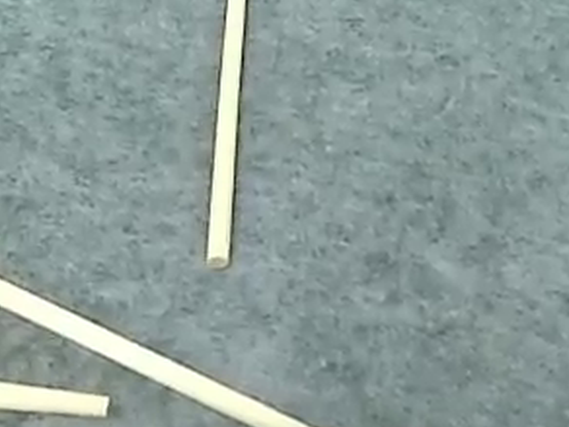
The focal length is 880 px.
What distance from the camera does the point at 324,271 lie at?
22.4cm

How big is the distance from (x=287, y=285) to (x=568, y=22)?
0.146m

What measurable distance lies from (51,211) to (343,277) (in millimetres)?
75

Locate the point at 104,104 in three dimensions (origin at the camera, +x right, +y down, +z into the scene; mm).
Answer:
(-49, -30, 241)

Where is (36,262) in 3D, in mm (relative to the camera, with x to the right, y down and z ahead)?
(-60, 11, 208)

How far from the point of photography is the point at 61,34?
253mm

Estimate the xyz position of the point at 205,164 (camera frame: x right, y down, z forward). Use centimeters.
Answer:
(-2.1, -1.3, 23.6)

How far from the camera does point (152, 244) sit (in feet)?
0.713

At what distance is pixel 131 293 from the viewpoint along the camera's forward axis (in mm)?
208

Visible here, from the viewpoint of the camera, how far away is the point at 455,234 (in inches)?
9.44

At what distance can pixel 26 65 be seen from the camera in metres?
0.244

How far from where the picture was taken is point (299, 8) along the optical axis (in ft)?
0.922

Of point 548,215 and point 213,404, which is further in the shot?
point 548,215

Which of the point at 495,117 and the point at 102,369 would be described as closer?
the point at 102,369

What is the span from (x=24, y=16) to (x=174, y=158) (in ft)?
0.210

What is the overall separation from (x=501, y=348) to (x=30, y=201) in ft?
0.404

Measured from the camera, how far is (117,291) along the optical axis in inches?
8.16

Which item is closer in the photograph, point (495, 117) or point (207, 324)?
point (207, 324)

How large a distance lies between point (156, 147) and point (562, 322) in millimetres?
115

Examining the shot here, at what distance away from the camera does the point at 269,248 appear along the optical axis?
224 mm
